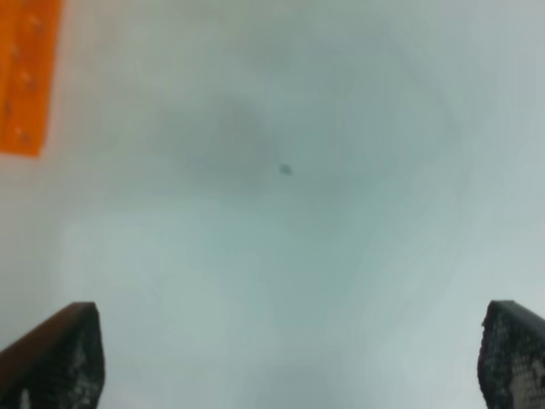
**Question:** Not the pixel distance, the real one: how far is the spot at pixel x=351, y=337 from the spot at pixel x=243, y=105?
**Answer:** 7 inches

**Question:** What's the camera depth reading for the spot at pixel x=243, y=105?
**Answer:** 13 inches

**Question:** please estimate depth for the spot at pixel x=158, y=368
**Answer:** 14 inches

**Question:** distance from camera to the spot at pixel x=325, y=241?
**Answer:** 13 inches

**Question:** Find the depth of the spot at pixel x=88, y=239.
**Answer:** 14 inches

**Question:** From the camera, how far is the spot at pixel x=234, y=29?
**Answer:** 13 inches

**Question:** Guess how far the spot at pixel x=351, y=337 is from the lens.
**Answer:** 13 inches

**Question:** I want to know how far the spot at pixel x=432, y=257 is from the camera.
**Answer:** 13 inches

